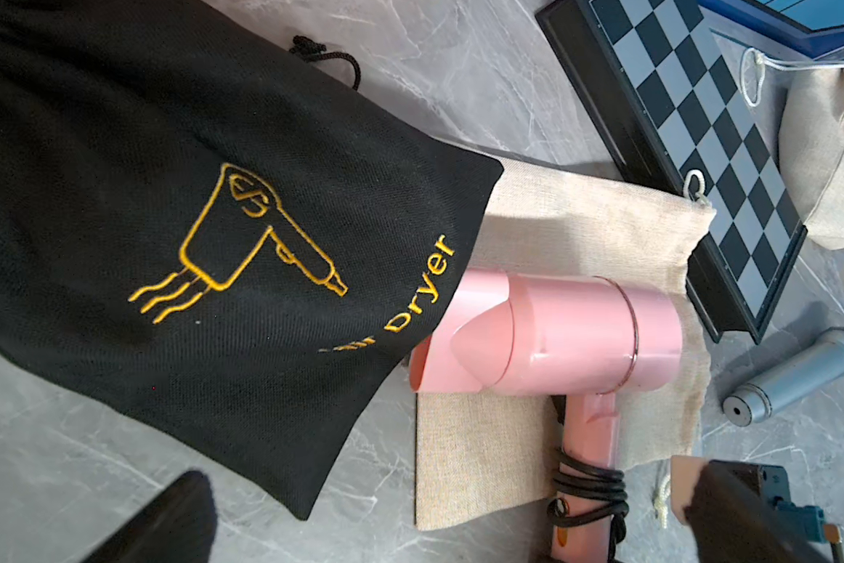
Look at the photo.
- How far forward, along the gripper's axis, is the chessboard seen at (627, 30) from the tips of the jaws? (Unit: cm)
- 34 cm.
- what's the side-to-side gap from the fingers to the chessboard seen at (627, 30)
(Unit: cm)
- Right 14 cm.
